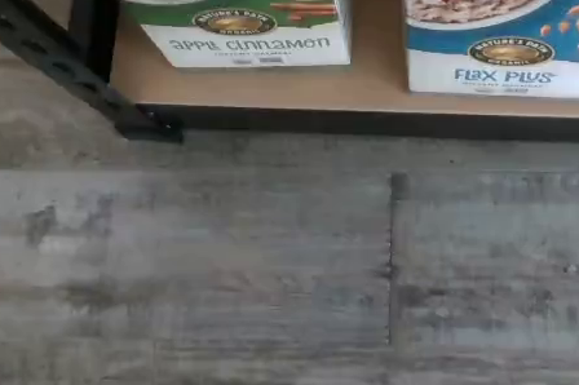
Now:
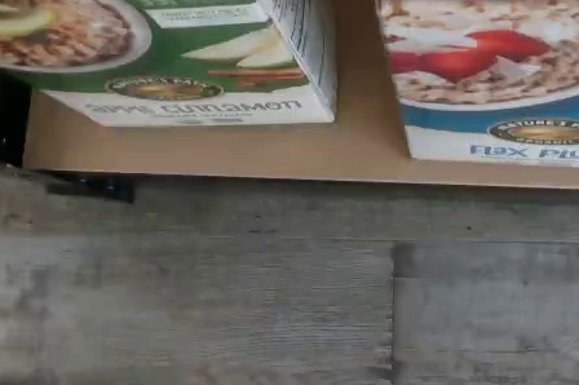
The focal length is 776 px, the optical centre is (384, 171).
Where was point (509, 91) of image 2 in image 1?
[483, 9]
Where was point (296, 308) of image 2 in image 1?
[314, 225]
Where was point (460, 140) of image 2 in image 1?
[448, 63]
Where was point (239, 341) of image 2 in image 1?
[268, 251]
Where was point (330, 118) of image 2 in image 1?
[347, 60]
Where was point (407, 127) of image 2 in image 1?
[410, 51]
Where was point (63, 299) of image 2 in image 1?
[124, 220]
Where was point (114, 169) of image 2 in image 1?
[179, 102]
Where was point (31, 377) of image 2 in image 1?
[96, 283]
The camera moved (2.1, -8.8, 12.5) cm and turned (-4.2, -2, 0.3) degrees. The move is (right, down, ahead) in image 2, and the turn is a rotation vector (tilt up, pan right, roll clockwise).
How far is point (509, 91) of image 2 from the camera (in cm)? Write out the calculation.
In image 1: (483, 9)
Lens distortion: small
With the camera's turn undone = (483, 9) rotated by (4.2, 2, -0.3) degrees = (512, -53)
Shift in y = -53 − 91 = -144 px
Pixels from centre = -53 − 171 = -224 px
Depth = (focal length × move down − pixels from centre × move ahead) ÷ shift = (776 × (-8.8) − (-224) × 12.5) ÷ (-144) = (-6828.8 − (-2800)) ÷ (-144) = -4028.8 ÷ (-144) = 28.0 cm
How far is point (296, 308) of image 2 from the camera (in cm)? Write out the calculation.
In image 1: (314, 225)
Lens distortion: small
With the camera's turn undone = (314, 225) rotated by (4.2, 2, -0.3) degrees = (342, 168)
Shift in y = 168 − 308 = -140 px
Pixels from centre = 168 − 171 = -3 px
Depth = (focal length × move down − pixels from centre × move ahead) ÷ shift = (776 × (-8.8) − (-3) × 12.5) ÷ (-140) = (-6828.8 − (-37.5)) ÷ (-140) = -6791.3 ÷ (-140) = 48.5 cm
